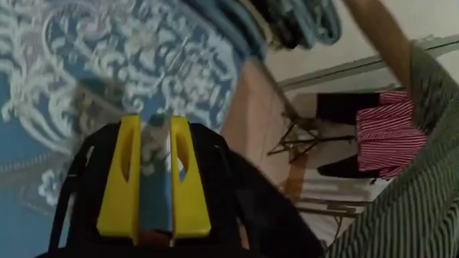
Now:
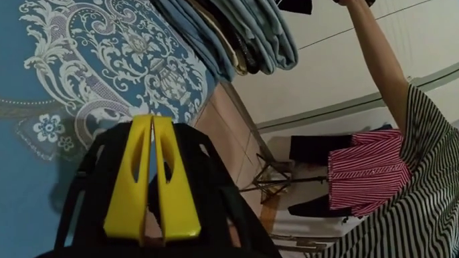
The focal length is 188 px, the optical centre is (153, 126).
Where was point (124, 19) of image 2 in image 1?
[119, 8]
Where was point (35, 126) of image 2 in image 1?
[41, 189]
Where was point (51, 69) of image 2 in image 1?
[38, 110]
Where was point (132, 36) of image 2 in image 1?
[135, 28]
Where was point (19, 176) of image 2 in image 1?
[42, 246]
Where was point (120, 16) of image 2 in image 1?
[112, 4]
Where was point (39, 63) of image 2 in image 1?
[20, 107]
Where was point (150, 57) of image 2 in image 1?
[163, 52]
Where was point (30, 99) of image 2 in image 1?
[24, 158]
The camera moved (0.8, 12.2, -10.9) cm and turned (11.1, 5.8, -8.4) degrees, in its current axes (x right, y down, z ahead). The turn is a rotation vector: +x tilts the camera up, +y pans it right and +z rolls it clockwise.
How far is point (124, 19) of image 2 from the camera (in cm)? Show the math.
Match in image 1: (119, 8)
Lens distortion: too large to triangulate
Depth ≈ 51.6 cm
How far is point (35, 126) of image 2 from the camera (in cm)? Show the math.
Match in image 1: (41, 189)
Lens distortion: too large to triangulate
Depth ≈ 33.4 cm
